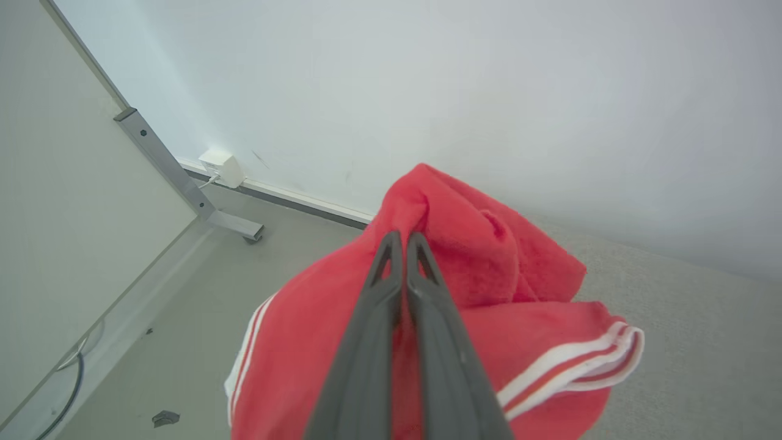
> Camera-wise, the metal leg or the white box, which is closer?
metal leg
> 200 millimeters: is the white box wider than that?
no
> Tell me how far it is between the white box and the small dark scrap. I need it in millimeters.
580
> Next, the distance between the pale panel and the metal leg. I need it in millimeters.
226
